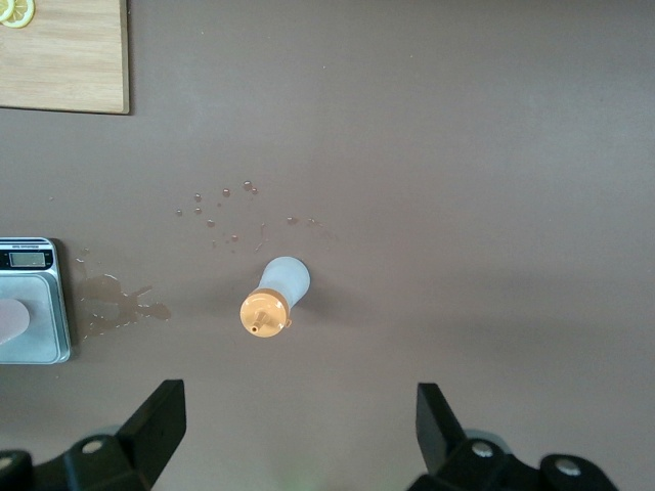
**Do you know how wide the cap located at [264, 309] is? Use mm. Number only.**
55

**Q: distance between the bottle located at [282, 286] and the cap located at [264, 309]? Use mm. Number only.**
50

